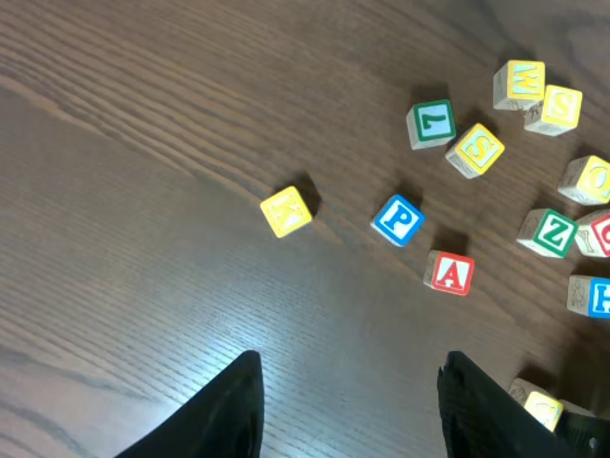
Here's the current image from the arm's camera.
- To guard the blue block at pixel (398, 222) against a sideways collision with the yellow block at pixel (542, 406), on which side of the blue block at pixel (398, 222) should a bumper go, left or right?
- right
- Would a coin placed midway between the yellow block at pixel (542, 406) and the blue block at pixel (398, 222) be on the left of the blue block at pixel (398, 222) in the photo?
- no
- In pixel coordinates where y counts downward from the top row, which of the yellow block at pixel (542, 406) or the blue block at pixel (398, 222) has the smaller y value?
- the blue block
